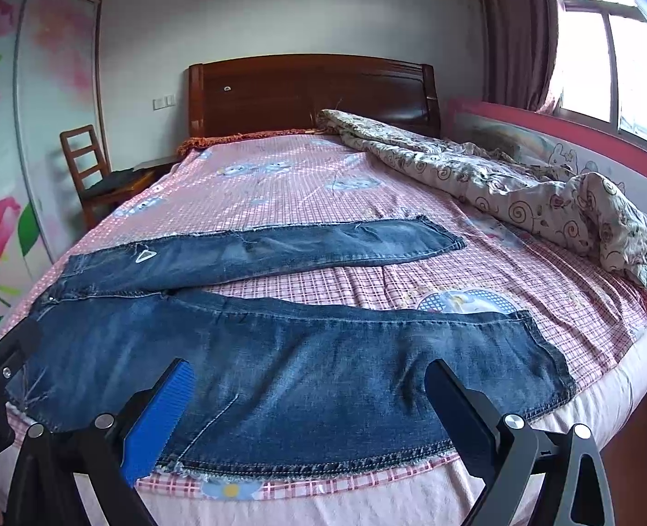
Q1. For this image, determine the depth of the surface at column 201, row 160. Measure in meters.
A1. 1.151 m from the camera.

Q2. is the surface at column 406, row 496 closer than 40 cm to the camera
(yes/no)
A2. Yes.

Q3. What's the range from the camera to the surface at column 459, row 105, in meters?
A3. Maybe 1.588 m.

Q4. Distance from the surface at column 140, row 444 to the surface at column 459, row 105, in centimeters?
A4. 216.2 cm or so.

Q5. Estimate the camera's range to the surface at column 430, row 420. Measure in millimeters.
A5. About 204 mm from the camera.

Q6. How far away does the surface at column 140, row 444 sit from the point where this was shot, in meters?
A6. Estimated at 0.058 m.

